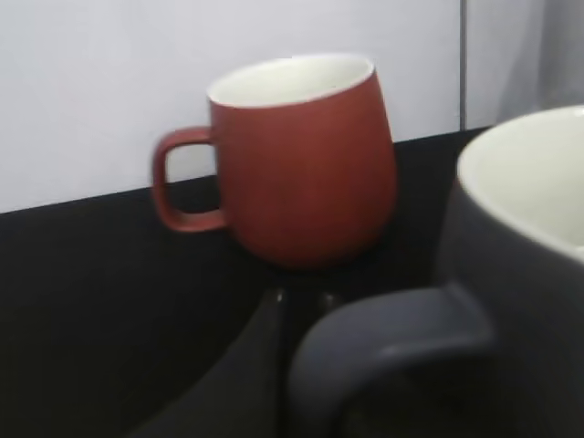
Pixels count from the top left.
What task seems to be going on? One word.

Grasping

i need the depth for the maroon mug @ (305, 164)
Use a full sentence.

Measured from the camera, the maroon mug @ (305, 164) is 178 millimeters away.

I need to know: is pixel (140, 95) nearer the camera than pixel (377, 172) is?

nope

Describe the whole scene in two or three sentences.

A red mug with a pale interior stands on a black surface in front of a whitish wall. A dark grey mug, also pale inside, is close to the camera on the right and partly out of frame. The image is dim and somewhat blurry.

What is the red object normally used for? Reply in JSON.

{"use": "holding drinks"}

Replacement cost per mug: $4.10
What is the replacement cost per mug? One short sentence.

The replacement cost is $4.10 per mug.

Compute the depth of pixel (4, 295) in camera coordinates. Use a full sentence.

The camera's distance to pixel (4, 295) comes out to 225 millimeters.

